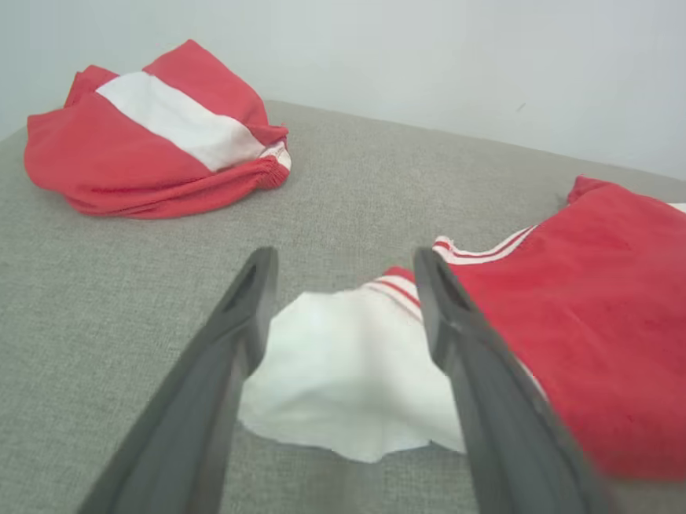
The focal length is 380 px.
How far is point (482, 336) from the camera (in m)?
0.08
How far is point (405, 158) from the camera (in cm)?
36.0
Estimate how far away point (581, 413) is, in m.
0.15
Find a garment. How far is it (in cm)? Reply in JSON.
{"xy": [159, 146], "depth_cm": 25.2}
